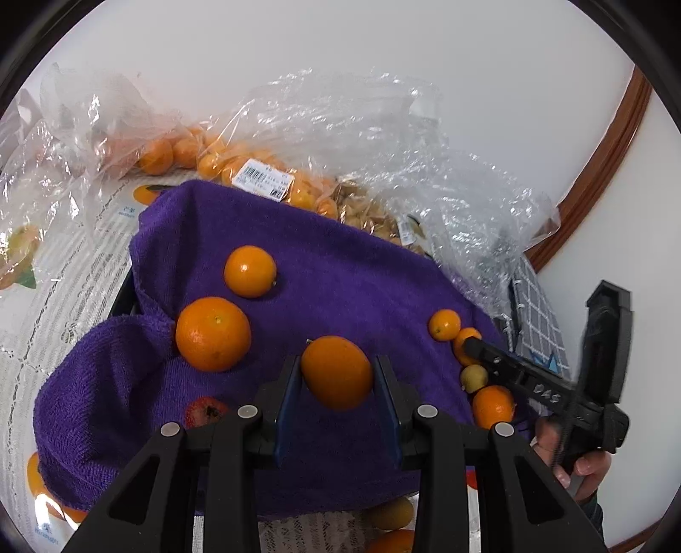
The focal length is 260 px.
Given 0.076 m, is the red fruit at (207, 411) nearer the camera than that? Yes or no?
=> No
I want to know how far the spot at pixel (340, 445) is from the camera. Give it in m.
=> 0.135
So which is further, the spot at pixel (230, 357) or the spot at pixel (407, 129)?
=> spot at pixel (407, 129)
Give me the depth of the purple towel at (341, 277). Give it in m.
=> 0.234
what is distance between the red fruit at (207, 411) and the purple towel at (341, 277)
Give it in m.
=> 0.164
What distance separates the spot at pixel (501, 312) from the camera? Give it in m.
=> 0.268
